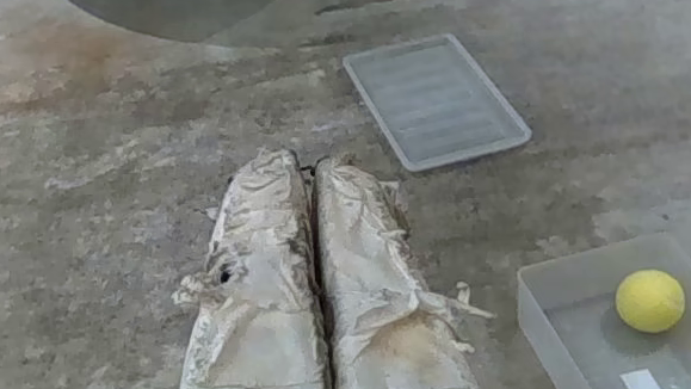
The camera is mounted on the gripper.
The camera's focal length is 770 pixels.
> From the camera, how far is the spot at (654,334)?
Looks like 86.3 cm.
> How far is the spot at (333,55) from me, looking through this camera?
Maybe 124.1 cm.
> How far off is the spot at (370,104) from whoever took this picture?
114.8 cm.
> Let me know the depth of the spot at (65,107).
116.4 cm or so.
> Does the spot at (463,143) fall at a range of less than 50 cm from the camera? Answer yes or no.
no
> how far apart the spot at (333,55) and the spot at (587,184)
Looks like 44.3 cm.
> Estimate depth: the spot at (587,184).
Estimated at 103.0 cm.
